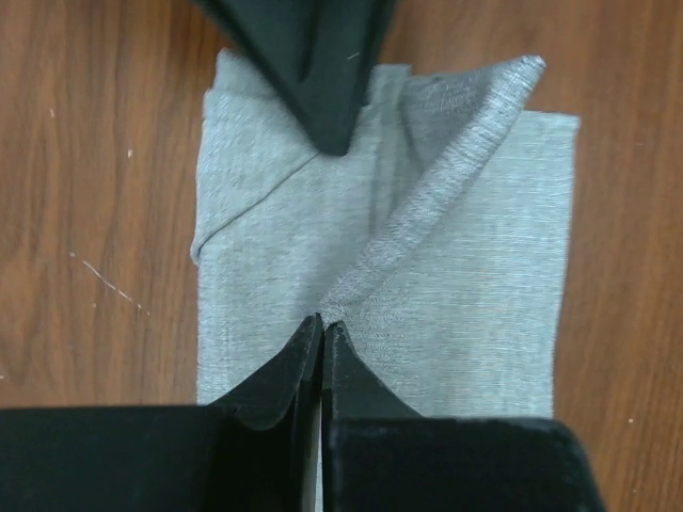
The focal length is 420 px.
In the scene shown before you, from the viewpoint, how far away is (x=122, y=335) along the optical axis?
0.187 metres

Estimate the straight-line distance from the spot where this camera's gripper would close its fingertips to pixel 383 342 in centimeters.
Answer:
4.4

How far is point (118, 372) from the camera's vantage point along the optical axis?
0.188m

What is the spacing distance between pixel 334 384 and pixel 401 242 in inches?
3.14

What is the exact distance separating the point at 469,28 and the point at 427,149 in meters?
0.060

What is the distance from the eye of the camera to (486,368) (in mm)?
188

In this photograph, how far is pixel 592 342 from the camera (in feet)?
0.629

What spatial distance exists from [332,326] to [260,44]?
9.1 cm

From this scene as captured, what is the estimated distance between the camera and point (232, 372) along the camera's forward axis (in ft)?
0.579

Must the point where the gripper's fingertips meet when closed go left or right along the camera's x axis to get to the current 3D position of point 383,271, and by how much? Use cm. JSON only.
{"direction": "right", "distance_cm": 2.2}

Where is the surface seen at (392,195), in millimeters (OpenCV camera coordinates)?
(19, -27, 178)

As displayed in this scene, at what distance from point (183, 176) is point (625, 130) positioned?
0.198m

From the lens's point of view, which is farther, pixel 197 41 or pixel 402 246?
pixel 197 41

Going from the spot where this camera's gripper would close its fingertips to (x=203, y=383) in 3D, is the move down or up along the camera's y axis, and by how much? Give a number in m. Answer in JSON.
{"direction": "down", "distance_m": 0.028}

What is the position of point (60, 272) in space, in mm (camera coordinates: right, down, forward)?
(-129, 6, 184)

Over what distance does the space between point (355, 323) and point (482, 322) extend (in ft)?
0.188

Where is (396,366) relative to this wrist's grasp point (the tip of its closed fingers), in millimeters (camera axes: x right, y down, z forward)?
(30, 23, 37)

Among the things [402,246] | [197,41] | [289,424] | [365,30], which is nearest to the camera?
[289,424]

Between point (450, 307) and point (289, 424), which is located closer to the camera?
point (289, 424)

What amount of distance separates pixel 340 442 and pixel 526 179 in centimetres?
17.8

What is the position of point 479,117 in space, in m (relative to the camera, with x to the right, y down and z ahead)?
(0.044, -0.048, 0.140)

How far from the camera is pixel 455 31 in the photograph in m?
0.179

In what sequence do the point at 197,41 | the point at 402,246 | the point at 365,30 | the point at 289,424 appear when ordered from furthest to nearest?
the point at 197,41, the point at 402,246, the point at 365,30, the point at 289,424

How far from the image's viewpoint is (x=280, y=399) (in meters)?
0.079

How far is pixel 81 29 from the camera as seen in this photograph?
0.176m

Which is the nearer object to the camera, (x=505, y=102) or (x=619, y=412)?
(x=505, y=102)

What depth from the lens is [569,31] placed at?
181mm
